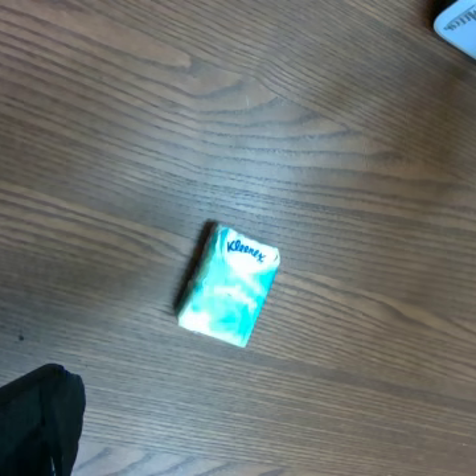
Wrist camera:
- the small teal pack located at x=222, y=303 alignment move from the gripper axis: 3.8 cm to the left, then 9.8 cm down.
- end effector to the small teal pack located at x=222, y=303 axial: 17.5 cm.
